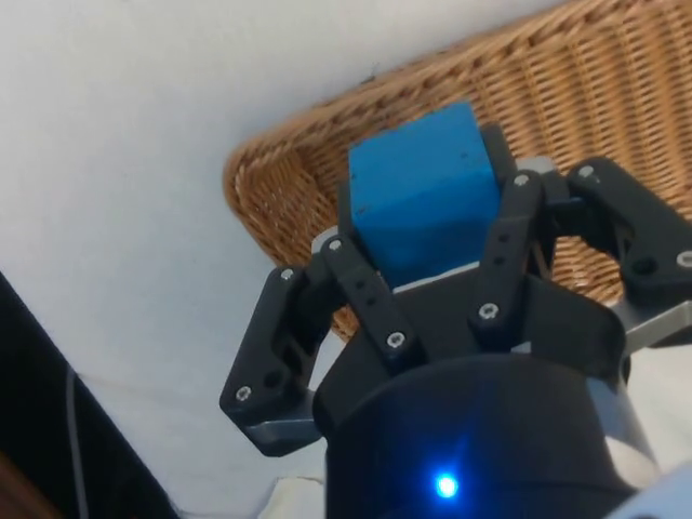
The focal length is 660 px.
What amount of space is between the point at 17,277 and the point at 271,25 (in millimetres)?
293

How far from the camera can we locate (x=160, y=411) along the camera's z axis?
0.62m

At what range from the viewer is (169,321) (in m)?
0.53

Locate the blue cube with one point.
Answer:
[421,189]

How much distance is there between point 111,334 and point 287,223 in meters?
0.24

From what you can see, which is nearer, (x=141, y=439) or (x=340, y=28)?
(x=340, y=28)

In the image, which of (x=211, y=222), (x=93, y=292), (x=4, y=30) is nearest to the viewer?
(x=4, y=30)

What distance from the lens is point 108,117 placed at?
40.5 centimetres

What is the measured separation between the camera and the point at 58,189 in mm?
447

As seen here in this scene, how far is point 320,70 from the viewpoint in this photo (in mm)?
375

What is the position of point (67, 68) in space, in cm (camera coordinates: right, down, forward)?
(-16.3, -11.8, 38.5)

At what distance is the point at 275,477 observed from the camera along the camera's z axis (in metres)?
0.69

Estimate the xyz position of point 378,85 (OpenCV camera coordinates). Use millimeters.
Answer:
(15, -90, 321)

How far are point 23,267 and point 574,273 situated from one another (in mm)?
396

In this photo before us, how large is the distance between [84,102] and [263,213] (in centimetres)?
13.4

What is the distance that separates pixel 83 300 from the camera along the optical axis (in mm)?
521

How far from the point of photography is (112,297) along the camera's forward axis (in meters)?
0.52

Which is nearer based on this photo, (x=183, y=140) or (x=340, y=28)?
(x=340, y=28)
